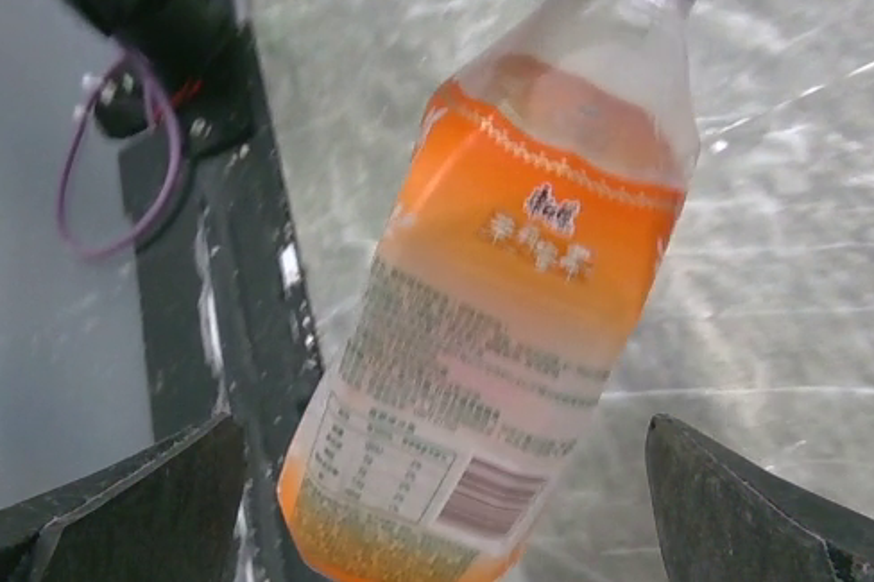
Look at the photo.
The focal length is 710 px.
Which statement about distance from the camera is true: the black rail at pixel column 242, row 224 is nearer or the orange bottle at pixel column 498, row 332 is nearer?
the orange bottle is nearer
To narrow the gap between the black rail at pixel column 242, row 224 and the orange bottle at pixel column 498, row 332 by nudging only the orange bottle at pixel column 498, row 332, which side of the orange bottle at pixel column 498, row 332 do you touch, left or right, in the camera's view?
right
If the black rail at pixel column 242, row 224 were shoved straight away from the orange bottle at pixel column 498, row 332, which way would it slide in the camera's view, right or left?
left
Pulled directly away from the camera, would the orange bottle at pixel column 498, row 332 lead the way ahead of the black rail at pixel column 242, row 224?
no
